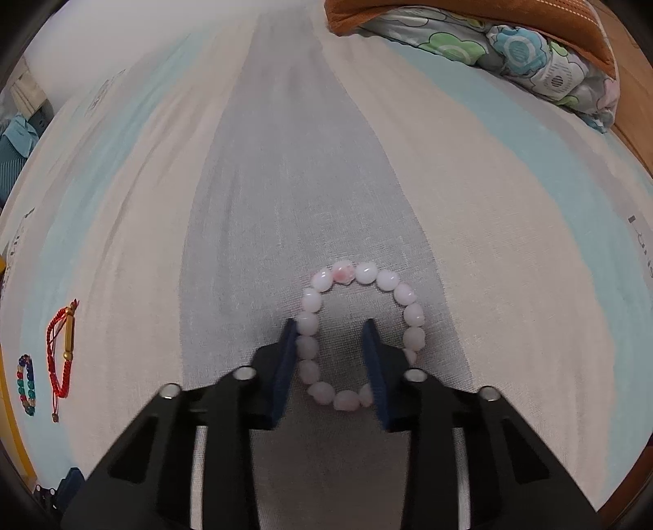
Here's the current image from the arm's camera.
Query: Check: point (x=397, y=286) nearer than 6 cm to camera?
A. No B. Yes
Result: A.
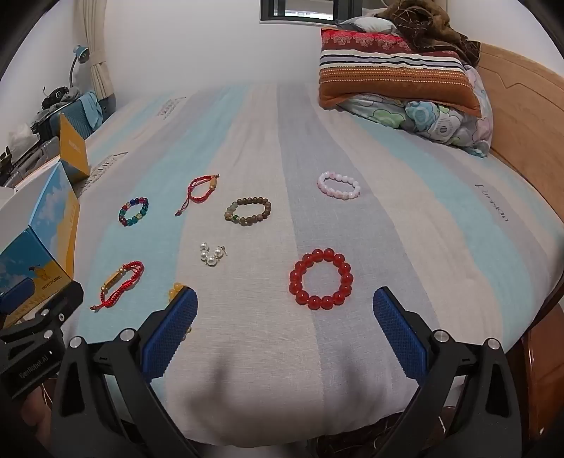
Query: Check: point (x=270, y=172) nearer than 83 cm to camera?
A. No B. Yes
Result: B.
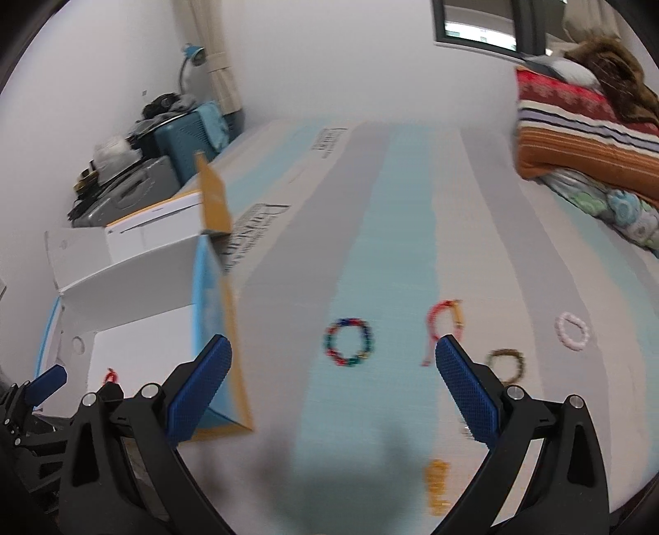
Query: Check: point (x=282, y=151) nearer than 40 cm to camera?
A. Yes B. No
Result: B.
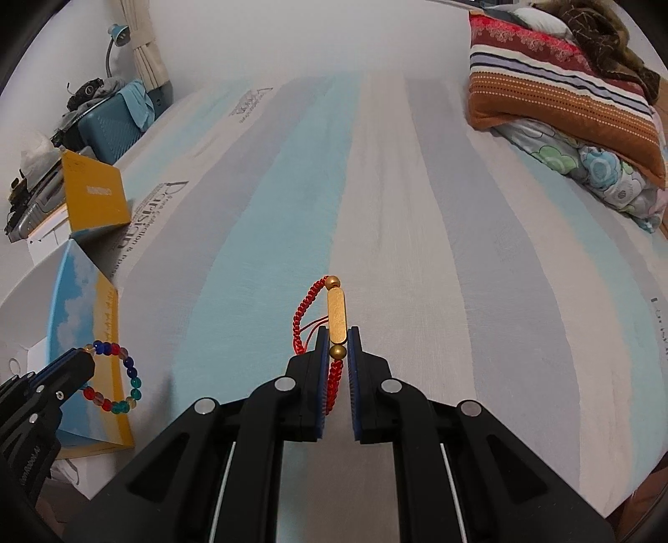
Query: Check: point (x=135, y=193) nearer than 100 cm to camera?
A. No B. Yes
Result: B.
